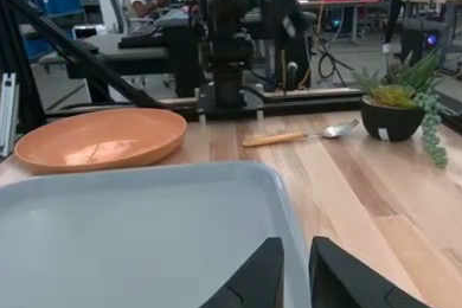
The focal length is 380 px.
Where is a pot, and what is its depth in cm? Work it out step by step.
Position in the image: (391, 122)
Opposite edges: (362, 115), (417, 127)
Size in the image = sqrt((417 - 362)^2 + (127 - 115)^2) = 56 px
Real size: about 8.5 cm
Depth = focal length * real size / size in the image = 380 * 8.5 / 56 = 57.7 cm
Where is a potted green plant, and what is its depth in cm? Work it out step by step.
Position in the image: (399, 100)
Opposite edges: (362, 116), (438, 108)
Size in the image = sqrt((438 - 362)^2 + (116 - 108)^2) = 76 px
Real size: about 11.3 cm
Depth = focal length * real size / size in the image = 380 * 11.3 / 76 = 56.5 cm
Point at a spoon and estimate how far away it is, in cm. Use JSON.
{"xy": [341, 128], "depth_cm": 63.5}
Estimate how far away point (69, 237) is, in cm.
39.6
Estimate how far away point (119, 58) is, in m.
1.12
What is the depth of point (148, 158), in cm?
53.1
